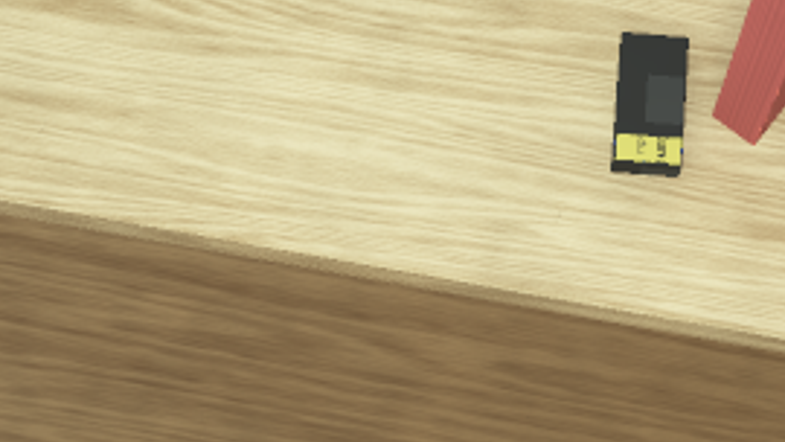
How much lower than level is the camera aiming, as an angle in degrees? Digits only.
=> 73
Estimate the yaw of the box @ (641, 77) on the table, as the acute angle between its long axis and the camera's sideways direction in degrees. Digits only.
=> 83
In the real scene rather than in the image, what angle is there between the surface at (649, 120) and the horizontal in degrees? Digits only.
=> 0
